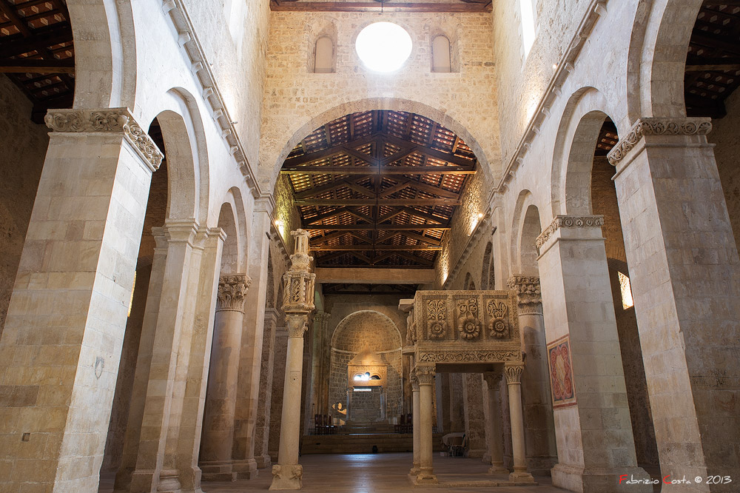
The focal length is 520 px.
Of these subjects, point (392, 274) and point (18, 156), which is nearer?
point (18, 156)

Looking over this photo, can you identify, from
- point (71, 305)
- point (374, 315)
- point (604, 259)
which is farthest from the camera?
point (374, 315)

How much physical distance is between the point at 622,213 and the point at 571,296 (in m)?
2.39

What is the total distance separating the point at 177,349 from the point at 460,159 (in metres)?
12.2

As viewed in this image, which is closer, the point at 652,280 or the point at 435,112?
the point at 652,280

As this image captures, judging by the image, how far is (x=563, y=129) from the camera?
9.40 meters

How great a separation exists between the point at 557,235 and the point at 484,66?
7603mm

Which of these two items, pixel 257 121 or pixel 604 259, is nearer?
pixel 604 259

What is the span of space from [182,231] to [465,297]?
17.7 ft

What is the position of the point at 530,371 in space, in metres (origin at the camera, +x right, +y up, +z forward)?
(3.41, -2.66, 11.07)

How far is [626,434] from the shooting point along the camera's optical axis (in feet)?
26.4

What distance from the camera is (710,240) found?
19.2ft

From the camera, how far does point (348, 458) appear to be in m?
18.0

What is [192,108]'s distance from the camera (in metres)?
9.25

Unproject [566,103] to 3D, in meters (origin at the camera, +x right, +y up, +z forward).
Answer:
(3.41, 2.49, 9.06)

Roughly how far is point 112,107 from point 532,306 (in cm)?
920

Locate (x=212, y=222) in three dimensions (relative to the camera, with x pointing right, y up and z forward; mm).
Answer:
(-3045, 464, 10062)

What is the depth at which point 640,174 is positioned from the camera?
20.7 feet

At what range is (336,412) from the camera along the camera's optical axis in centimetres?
2930

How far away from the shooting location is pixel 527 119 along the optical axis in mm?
11352

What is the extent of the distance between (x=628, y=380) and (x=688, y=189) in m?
10.3

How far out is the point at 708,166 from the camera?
6.12 metres

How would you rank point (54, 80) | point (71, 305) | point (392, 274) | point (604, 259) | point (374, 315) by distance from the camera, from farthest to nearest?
point (374, 315)
point (392, 274)
point (54, 80)
point (604, 259)
point (71, 305)
